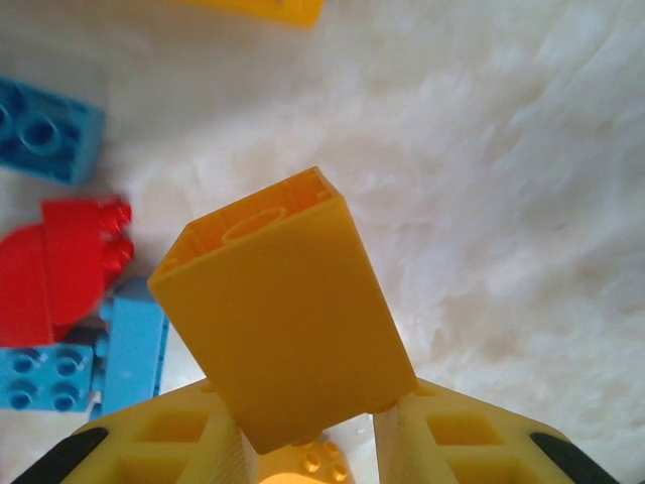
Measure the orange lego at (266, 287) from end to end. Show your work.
Real size ≈ 5.0 cm
Opposite edges: (229, 205), (329, 426)
Size in the image = √((329 - 229)² + (426 - 205)²) = 243 px
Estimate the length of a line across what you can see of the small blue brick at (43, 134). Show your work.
Real size ≈ 3.0 cm
Opposite edges: (31, 173), (56, 94)
Size in the image = √((56 - 31)² + (173 - 94)²) = 83 px
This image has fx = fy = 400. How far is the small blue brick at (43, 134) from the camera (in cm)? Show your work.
Distance = focal length · real size / size in the image = 400 · 3.0 / 83 = 14.5 cm
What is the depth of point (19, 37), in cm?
15.4
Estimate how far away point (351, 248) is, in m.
0.060
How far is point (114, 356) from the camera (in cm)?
15.6
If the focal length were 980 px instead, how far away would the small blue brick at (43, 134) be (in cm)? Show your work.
Distance = focal length · real size / size in the image = 980 · 3.0 / 83 = 35.4 cm
